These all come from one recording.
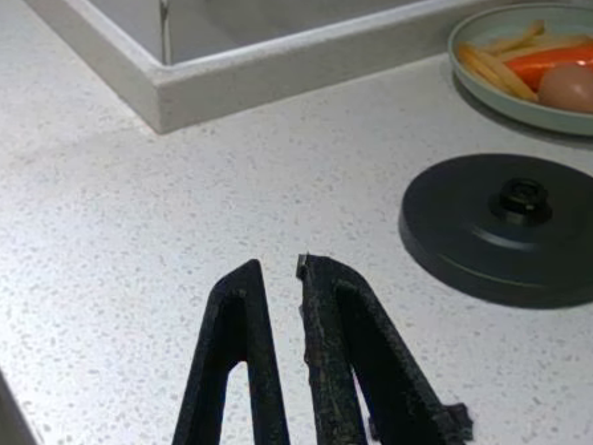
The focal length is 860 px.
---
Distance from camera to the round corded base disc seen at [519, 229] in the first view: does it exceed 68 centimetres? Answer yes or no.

no

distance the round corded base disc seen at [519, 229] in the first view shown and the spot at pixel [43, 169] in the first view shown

31.3 centimetres

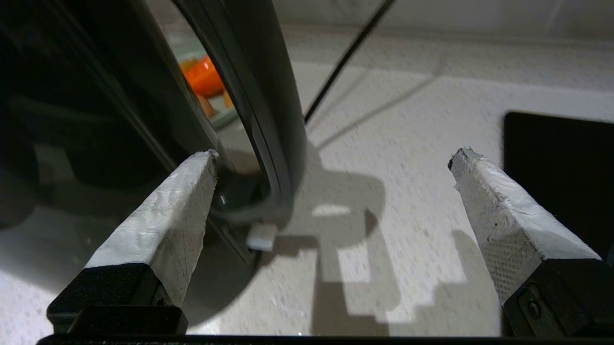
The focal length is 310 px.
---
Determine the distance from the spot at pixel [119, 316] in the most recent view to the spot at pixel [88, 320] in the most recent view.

0.6 centimetres

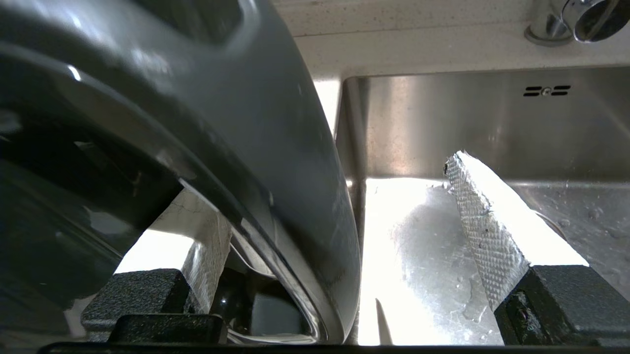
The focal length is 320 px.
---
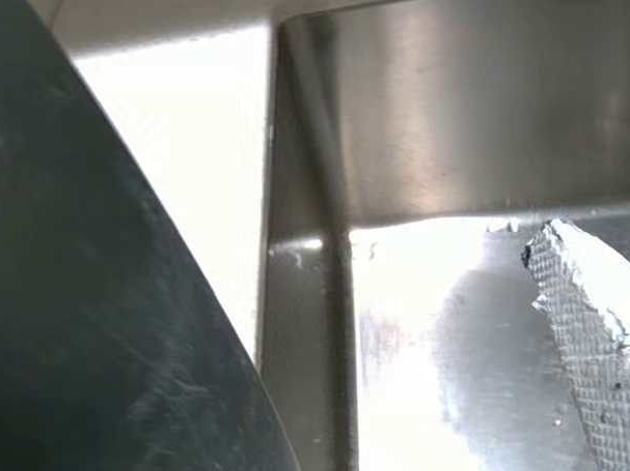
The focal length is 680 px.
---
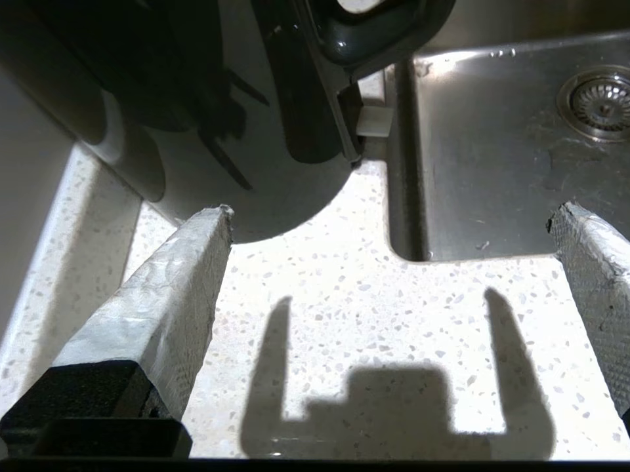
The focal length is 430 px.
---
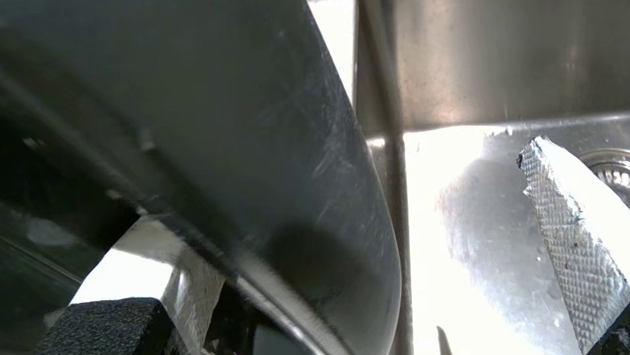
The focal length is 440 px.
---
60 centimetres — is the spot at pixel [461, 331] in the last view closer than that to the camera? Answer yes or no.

yes

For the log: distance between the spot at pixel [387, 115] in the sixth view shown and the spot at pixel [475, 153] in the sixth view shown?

11.5 centimetres

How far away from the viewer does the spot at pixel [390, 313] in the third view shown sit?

43.0 centimetres

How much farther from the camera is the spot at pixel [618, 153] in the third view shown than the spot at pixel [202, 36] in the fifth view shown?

28.1 centimetres

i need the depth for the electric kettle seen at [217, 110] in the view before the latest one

17.2 centimetres

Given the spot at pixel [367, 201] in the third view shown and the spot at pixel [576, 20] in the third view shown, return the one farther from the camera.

the spot at pixel [367, 201] in the third view shown

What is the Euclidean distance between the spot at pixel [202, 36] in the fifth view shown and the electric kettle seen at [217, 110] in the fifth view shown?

3.1 centimetres

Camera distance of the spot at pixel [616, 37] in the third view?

35.1 centimetres

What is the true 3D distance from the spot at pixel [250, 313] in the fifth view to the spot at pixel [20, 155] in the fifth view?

13.3 centimetres

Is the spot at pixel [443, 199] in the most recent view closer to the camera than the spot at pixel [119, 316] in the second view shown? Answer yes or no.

no

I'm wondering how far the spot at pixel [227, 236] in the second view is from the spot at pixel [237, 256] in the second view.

2.8 centimetres

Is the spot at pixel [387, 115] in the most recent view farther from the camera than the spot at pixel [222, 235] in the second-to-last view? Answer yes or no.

yes

